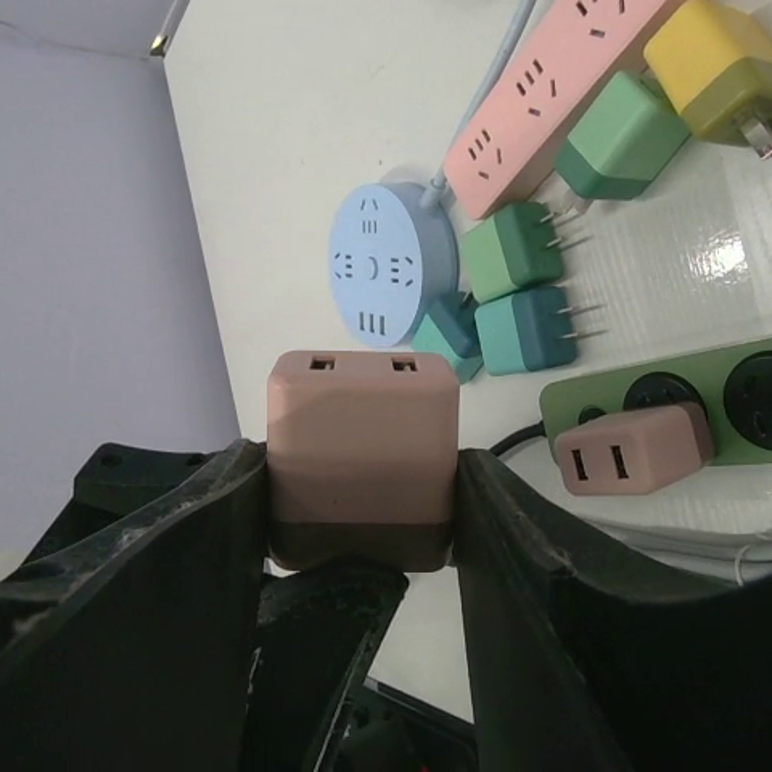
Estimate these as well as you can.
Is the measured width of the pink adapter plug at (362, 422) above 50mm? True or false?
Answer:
false
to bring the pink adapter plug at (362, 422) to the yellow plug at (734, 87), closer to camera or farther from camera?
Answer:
farther
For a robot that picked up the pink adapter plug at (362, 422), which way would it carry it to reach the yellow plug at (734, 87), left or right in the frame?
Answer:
right
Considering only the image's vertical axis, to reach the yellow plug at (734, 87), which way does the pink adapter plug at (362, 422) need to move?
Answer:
up
